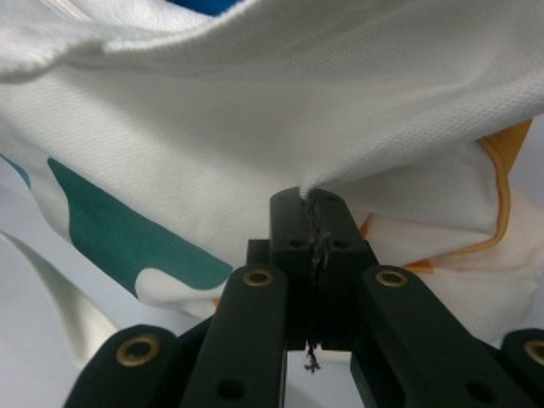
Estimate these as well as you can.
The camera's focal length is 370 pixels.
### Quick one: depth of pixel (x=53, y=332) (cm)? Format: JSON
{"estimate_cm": 25.6}

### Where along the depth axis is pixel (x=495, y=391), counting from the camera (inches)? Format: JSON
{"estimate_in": 1.8}

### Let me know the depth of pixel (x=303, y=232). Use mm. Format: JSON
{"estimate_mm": 85}

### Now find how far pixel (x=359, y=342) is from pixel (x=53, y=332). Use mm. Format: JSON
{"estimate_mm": 256}

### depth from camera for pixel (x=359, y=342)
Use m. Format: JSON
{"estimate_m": 0.076}

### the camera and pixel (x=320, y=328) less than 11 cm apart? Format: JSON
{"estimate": true}

